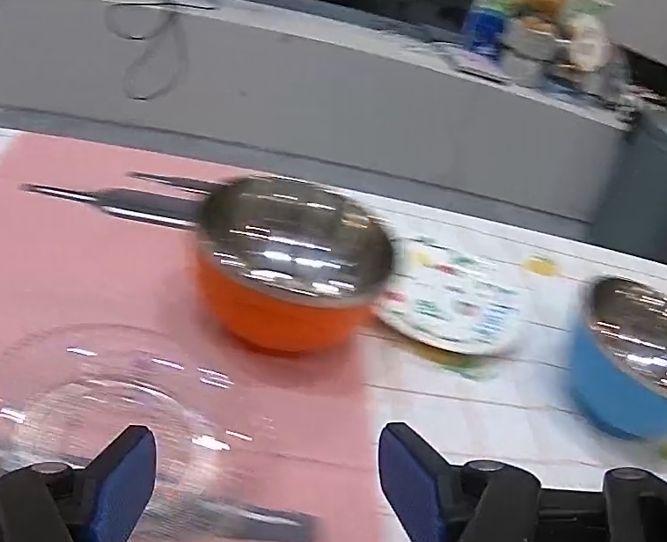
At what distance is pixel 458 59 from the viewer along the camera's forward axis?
158.2cm

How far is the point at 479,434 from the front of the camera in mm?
383

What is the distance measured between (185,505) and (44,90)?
4.501 feet

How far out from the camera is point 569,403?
432 mm

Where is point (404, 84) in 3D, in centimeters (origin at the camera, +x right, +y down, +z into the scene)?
(17.1, -43.4, 149.3)

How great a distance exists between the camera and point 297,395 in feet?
1.203

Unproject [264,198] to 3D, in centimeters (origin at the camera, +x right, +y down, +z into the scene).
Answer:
(-4.3, -4.6, 41.0)

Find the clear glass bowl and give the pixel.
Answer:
(97, 408)

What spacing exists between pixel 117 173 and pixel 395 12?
1337 mm

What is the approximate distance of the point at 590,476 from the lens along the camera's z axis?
14.79 inches

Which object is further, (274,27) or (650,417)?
(274,27)

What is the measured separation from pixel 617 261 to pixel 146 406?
1.686 feet

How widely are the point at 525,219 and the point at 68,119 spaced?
45.90 inches

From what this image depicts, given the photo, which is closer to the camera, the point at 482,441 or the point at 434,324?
the point at 482,441

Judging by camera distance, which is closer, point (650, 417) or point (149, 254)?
point (650, 417)

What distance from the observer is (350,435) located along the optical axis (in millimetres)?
353

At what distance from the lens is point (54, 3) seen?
4.210ft

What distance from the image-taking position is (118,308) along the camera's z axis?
1.255 feet
